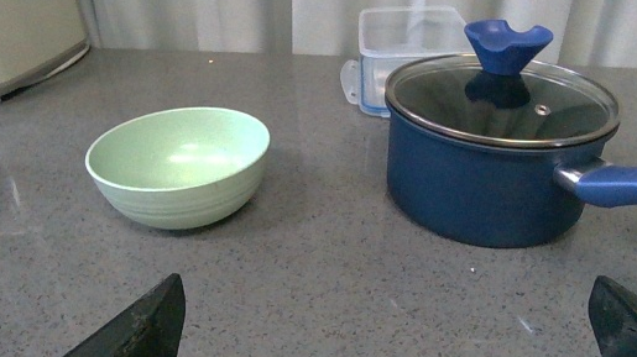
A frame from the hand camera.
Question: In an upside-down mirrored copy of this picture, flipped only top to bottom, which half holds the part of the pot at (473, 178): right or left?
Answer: right

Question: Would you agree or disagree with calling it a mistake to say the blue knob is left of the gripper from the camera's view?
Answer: agree

